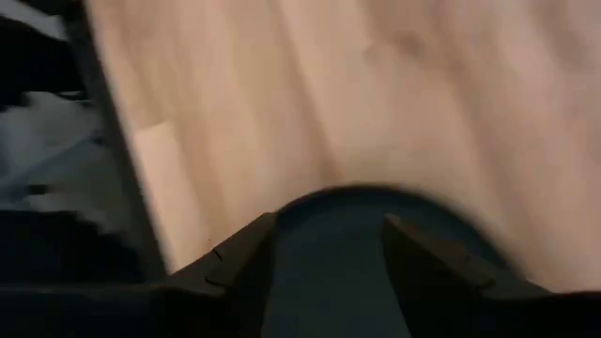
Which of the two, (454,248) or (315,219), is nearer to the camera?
(454,248)

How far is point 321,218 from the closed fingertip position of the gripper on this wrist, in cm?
10.8

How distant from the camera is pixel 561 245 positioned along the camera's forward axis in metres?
0.197

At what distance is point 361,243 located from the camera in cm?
21.4

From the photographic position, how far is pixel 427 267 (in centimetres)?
7.2

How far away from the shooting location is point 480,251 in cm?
19.9

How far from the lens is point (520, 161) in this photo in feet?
0.652

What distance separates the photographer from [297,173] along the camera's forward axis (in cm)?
21.9

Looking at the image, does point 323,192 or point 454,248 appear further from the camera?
point 323,192

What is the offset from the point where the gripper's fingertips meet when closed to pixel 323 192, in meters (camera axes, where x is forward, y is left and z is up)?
(0.105, -0.005, 0.003)

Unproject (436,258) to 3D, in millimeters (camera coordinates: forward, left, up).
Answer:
(68, -31, -20)

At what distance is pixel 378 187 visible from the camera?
0.211m

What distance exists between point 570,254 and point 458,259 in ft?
0.638

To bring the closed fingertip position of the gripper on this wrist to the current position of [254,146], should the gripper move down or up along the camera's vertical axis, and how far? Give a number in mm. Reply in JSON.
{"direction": "up", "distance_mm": 35}

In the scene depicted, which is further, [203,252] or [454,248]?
[203,252]

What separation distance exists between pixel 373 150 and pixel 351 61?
0.212 ft

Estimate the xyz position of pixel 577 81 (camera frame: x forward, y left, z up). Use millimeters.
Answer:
(193, -178, 57)

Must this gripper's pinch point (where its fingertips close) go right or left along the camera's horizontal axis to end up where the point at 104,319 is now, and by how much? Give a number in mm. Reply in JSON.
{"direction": "left", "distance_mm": 33}

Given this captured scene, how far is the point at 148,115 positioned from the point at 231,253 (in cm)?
20.1

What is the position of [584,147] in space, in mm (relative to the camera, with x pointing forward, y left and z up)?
(193, -183, 14)

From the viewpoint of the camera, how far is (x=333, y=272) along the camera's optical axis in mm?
217

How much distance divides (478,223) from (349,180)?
91 millimetres

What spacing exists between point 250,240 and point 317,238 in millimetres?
145

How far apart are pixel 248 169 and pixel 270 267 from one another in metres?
0.140

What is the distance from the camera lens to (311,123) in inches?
8.53
